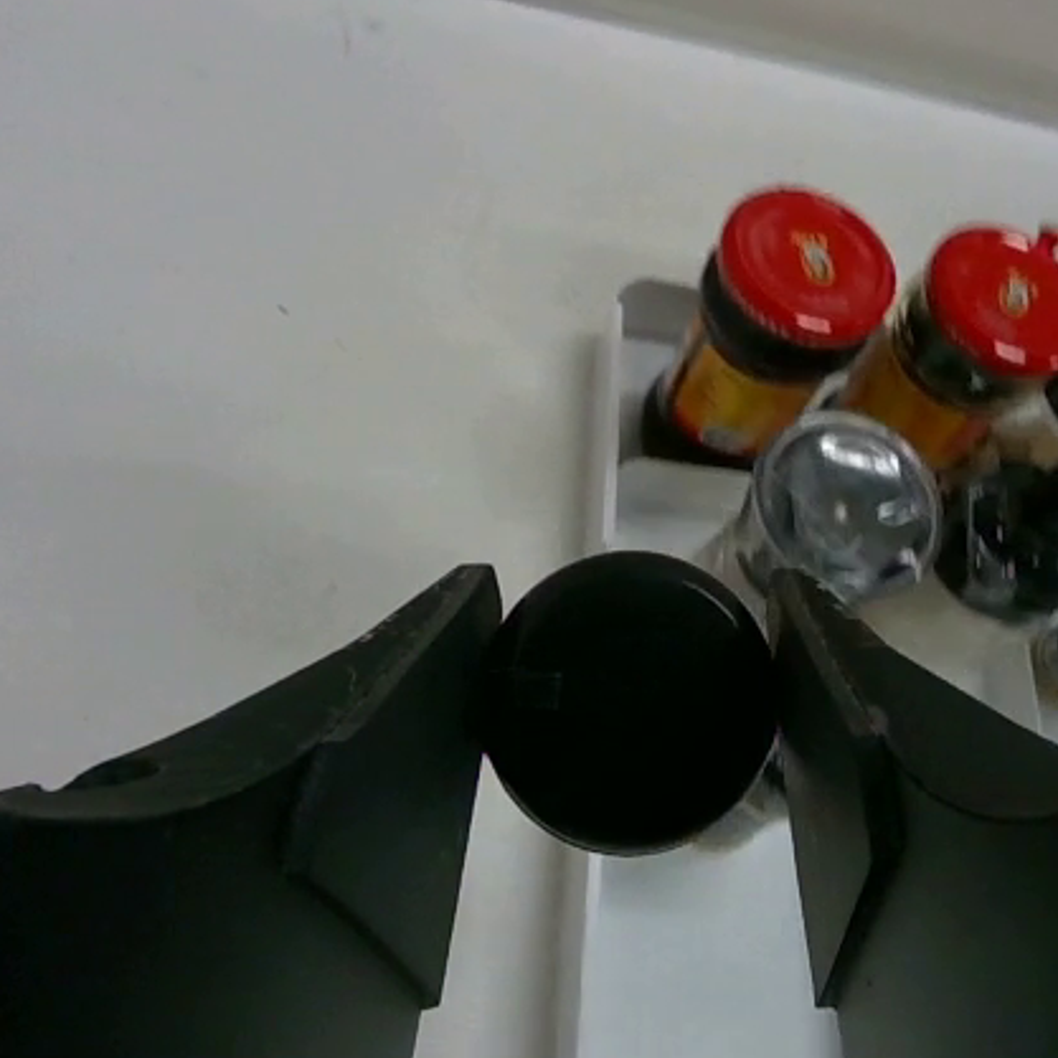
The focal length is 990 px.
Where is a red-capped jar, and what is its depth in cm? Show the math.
Location: (995, 320)
Opposite edges: (912, 292), (1041, 382)
Size in pixels = sqrt((1041 - 912)**2 + (382 - 292)**2) = 157 px
Physical size ~ 5.7 cm
Depth = focal length * physical size / size in pixels = 990 * 5.7 / 157 = 35.9 cm
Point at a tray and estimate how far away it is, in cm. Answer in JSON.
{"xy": [686, 980], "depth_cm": 35.1}
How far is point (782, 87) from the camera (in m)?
0.598
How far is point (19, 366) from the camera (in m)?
0.396
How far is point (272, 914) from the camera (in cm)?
6.5
